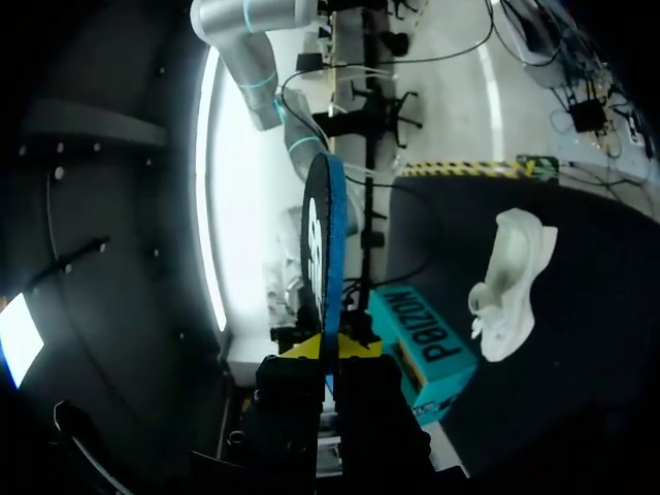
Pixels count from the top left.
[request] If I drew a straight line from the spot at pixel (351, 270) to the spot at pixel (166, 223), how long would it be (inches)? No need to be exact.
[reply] About 120 inches, straight-line.
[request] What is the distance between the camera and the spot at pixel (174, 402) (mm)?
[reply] It's roughly 2080 millimetres from the lens.
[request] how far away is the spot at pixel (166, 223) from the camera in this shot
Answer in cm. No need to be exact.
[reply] About 254 centimetres.
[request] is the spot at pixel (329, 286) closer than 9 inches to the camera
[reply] yep
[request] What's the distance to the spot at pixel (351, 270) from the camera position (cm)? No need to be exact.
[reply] Maybe 359 centimetres.
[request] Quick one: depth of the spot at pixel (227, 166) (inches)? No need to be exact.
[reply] 109 inches from the camera.
